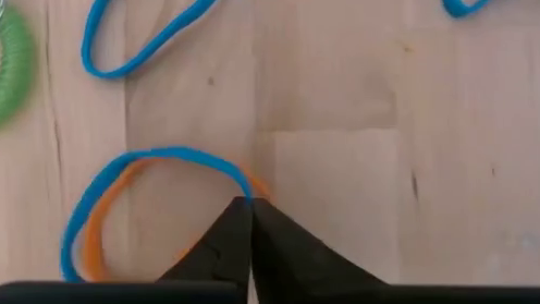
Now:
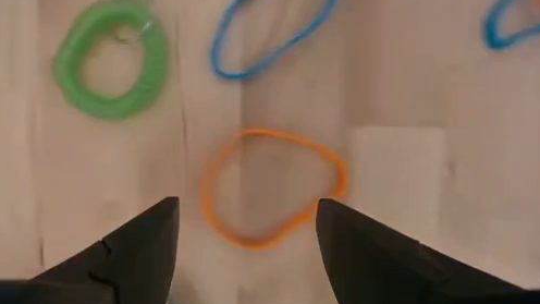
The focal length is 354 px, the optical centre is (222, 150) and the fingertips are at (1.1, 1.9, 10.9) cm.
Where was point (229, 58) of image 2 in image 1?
[108, 54]
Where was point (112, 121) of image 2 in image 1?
out of view
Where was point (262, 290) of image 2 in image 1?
out of view
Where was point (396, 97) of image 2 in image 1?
[326, 88]
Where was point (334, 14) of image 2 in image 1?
out of view
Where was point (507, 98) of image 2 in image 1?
[482, 80]
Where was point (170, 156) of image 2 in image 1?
[42, 179]
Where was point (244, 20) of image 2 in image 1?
[126, 4]
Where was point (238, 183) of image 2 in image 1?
[126, 212]
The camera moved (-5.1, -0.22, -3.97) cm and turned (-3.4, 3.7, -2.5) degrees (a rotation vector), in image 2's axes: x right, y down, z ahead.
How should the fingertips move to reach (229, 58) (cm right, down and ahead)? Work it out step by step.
Same point in image 1: (108, 54)
Lens distortion: small
With the camera's turn undone = (108, 54) rotated by (3.4, -3.7, 2.5) degrees = (85, 23)
Shift in x = 85 - 229 = -144 px
Pixels from centre = 85 - 222 = -137 px
Depth = (focal length * move right - pixels from centre * move ahead) / shift = (354 * (-5.1) - (-137) * (-3.97)) / (-144) = (-1805.4 - 543.89) / (-144) = -2349.29 / (-144) = 16.3 cm
Right of the camera = (x - centre x) * depth / focal length = (229 - 222) * 16.3 / 354 = 0.3 cm
Down from the camera = (y - centre y) * depth / focal length = (58 - 150) * 16.3 / 354 = -4.2 cm
Offset = (right, down, depth) - fingertips = (0.3, -4.2, 16.3) - (1.1, 1.9, 10.9) = (-0.8, -6.1, 5.4) cm
Between the fingers? no
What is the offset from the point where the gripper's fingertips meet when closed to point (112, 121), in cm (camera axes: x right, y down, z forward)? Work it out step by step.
Same point in image 1: out of view, so can't triangulate
Depth by eye ≈ 16.6 cm
Right of the camera = (x - centre x) * depth / focal length = (112 - 222) * 16.6 / 354 = -5.2 cm
Down from the camera = (y - centre y) * depth / focal length = (121 - 150) * 16.6 / 354 = -1.4 cm
Offset = (right, down, depth) - fingertips = (-5.2, -1.4, 16.6) - (1.1, 1.9, 10.9) = (-6.3, -3.3, 5.7) cm
Between the fingers? no
